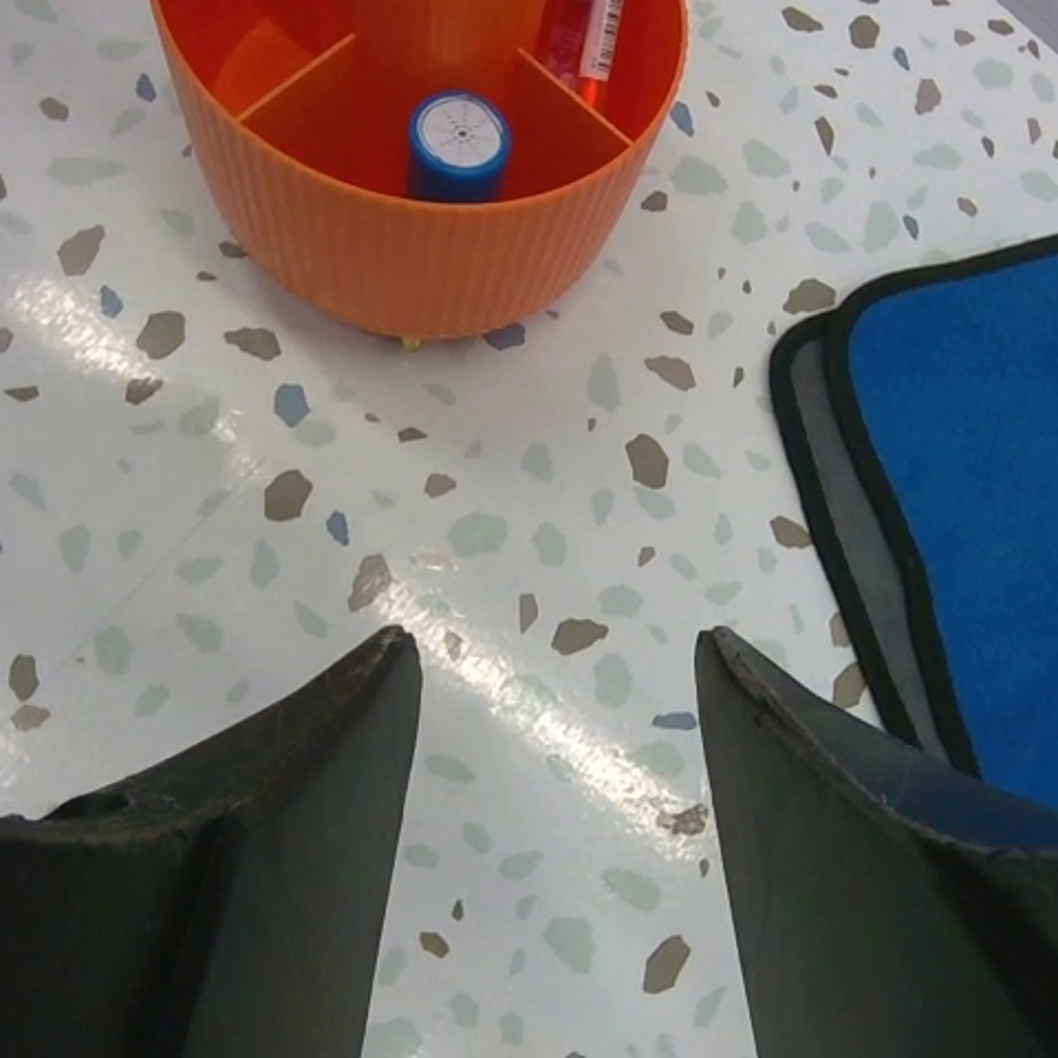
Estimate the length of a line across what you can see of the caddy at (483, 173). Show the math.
Physical span ≈ 12.5 cm
Endpoints: (203, 173), (640, 173)
Apparent span = 640 − 203 = 437 px
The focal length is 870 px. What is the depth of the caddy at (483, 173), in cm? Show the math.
Depth = focal length × physical span / apparent span = 870 × 12.5 / 437 = 24.9 cm
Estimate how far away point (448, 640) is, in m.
0.297
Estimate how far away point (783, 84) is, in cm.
37.3
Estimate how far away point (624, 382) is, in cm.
33.0
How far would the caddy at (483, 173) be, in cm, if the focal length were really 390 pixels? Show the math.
Depth = focal length × physical span / apparent span = 390 × 12.5 / 437 = 11.2 cm
